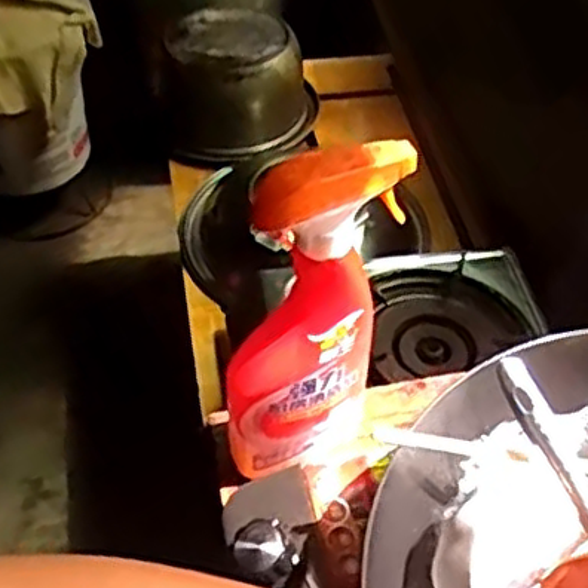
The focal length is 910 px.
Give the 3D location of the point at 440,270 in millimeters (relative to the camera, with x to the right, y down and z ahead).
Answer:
(178, -28, 1097)

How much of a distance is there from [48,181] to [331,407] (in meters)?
1.38

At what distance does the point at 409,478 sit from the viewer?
497 mm

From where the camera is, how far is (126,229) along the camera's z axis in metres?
1.92

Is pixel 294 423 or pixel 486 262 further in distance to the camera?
pixel 486 262

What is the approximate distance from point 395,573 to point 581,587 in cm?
9.7

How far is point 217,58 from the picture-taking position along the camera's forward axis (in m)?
1.33

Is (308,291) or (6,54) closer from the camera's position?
(308,291)

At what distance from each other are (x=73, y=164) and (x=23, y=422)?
1.824 feet

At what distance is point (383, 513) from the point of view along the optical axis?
0.49 meters

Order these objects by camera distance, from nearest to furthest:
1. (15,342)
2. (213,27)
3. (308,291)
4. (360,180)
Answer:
(360,180) < (308,291) < (213,27) < (15,342)

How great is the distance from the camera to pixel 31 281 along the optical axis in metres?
1.81

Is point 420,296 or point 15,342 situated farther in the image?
point 15,342

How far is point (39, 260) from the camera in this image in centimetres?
185.1

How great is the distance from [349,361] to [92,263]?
4.374ft

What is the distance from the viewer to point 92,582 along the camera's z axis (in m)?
0.29

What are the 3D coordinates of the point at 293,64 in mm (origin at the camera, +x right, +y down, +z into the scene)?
(-1, -348, 1378)

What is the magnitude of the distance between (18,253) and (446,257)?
1033 mm

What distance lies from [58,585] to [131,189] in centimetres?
176.3

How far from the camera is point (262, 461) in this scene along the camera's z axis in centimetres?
63.2

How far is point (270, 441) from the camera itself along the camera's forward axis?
24.34 inches

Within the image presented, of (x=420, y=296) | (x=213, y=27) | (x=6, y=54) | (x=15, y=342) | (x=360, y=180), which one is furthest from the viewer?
(x=15, y=342)

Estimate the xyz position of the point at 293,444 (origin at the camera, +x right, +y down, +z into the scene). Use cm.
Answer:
(0.0, 10.3, 62.0)
